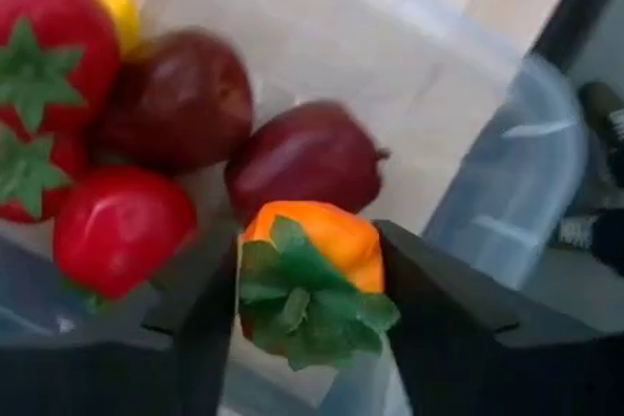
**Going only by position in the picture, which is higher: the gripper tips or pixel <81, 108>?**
Pixel <81, 108>.

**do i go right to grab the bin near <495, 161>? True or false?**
True.

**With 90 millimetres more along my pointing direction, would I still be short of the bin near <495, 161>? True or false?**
True.

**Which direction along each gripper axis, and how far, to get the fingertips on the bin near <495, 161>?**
148 millimetres right, 53 millimetres down, 207 millimetres forward.

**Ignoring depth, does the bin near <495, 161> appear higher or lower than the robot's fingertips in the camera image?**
Higher.

